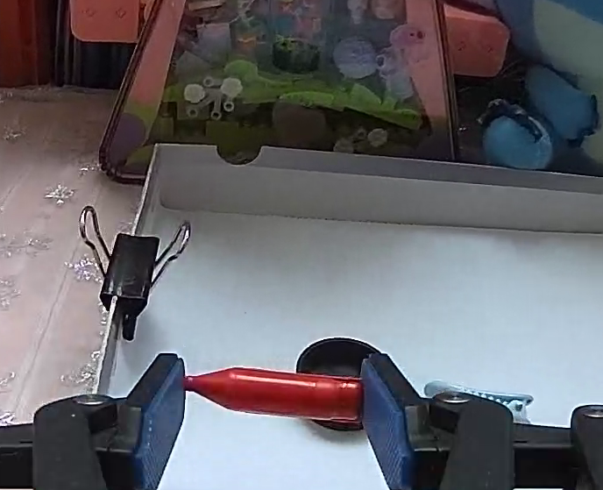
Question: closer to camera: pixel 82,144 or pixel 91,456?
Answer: pixel 91,456

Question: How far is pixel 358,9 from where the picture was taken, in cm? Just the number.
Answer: 29.4

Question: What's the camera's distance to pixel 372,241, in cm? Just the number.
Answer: 30.0

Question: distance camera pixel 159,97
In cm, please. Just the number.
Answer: 30.0

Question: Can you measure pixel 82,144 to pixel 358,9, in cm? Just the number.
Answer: 15.9

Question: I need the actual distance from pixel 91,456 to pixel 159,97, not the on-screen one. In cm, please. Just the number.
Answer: 24.1

